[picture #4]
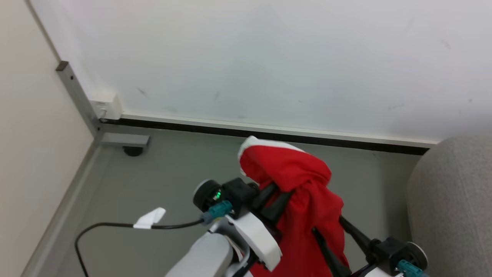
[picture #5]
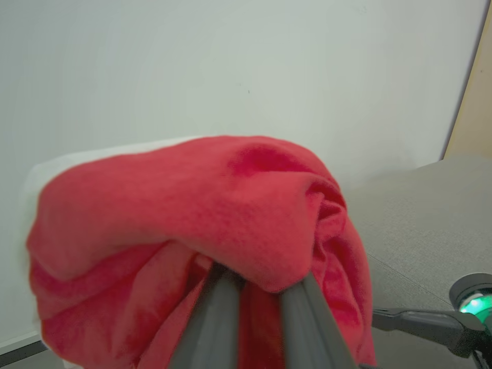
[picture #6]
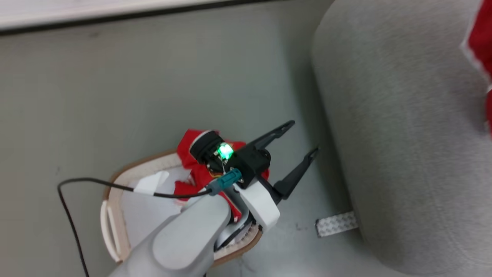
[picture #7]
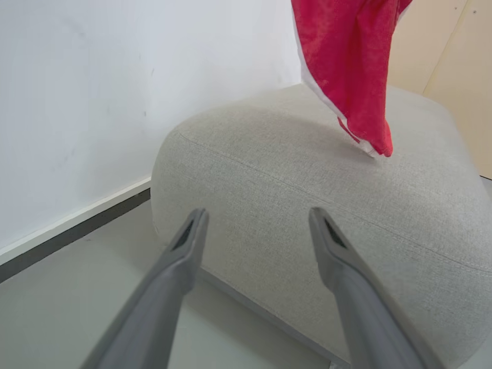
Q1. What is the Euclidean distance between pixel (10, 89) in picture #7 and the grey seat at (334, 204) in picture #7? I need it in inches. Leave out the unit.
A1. 20.1

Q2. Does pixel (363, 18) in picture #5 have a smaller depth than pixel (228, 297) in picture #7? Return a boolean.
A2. False

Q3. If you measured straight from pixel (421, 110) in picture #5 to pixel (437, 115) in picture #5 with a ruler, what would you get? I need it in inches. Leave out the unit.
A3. 7.8

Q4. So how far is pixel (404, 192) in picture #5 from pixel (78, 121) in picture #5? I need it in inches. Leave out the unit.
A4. 30.7

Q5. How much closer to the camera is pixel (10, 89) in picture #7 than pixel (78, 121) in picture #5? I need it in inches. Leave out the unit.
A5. 4.8

